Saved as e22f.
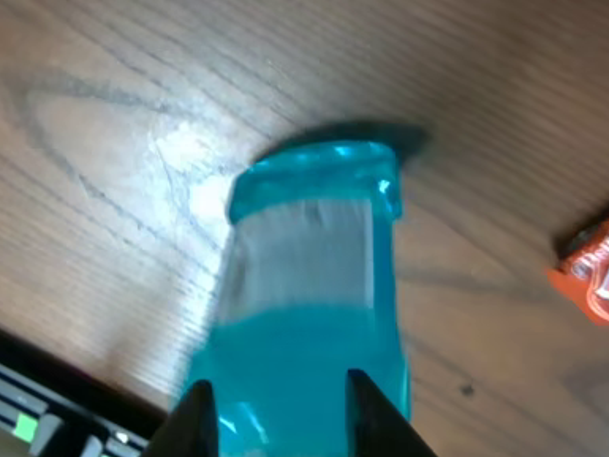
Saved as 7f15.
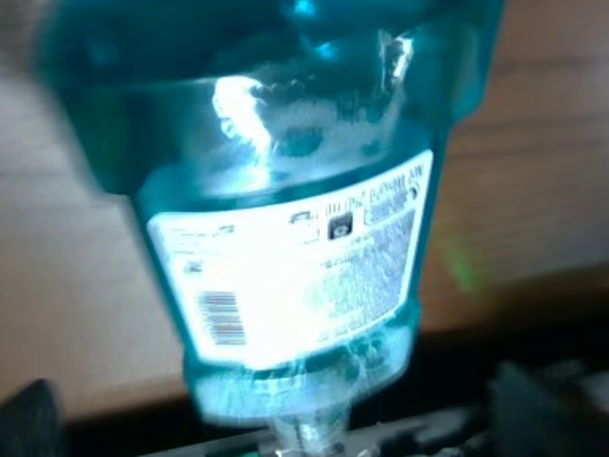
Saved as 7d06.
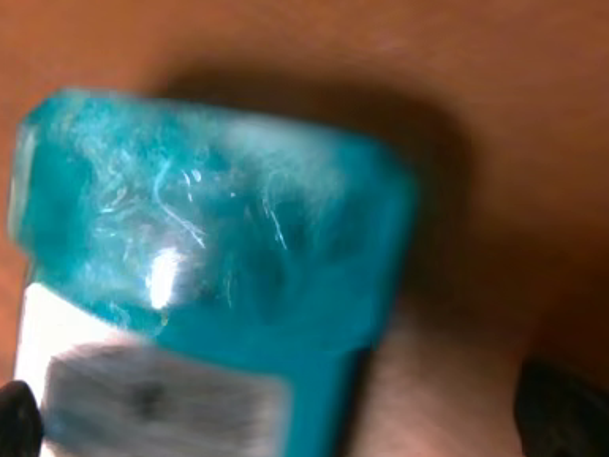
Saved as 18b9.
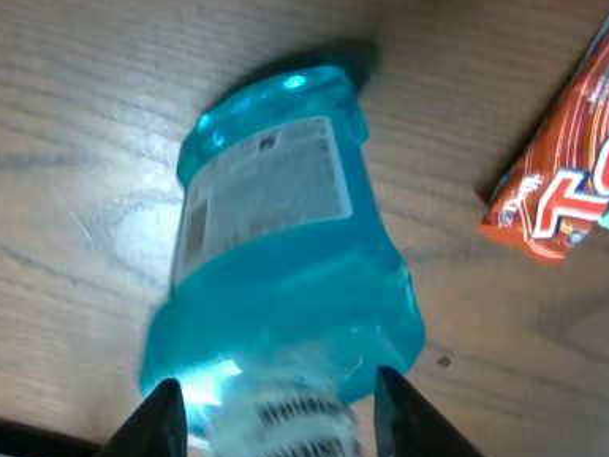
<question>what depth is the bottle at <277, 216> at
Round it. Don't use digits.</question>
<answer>Fifteen centimetres.</answer>
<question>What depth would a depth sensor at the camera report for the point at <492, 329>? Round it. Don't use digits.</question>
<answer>Twenty-seven centimetres.</answer>
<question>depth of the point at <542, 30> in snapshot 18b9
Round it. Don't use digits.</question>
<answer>Twenty centimetres.</answer>
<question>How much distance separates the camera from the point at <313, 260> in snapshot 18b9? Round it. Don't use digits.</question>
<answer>Thirteen centimetres.</answer>
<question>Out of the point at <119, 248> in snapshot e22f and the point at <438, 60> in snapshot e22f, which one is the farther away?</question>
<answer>The point at <119, 248> in snapshot e22f.</answer>
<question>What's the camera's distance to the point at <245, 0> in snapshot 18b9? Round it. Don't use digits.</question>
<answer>Twenty centimetres.</answer>
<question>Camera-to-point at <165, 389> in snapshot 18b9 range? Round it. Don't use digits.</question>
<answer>Eight centimetres.</answer>
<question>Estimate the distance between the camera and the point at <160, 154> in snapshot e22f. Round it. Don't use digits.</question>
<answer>Twenty-six centimetres.</answer>
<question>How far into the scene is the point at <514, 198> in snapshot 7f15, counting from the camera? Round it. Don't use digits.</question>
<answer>Eighteen centimetres.</answer>
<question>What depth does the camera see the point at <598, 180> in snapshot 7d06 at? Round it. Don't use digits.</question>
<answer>Nine centimetres.</answer>
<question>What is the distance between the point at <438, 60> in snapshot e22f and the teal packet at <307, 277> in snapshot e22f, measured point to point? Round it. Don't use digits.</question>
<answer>Eleven centimetres.</answer>
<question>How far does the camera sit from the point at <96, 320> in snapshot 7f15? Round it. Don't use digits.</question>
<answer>Sixteen centimetres.</answer>
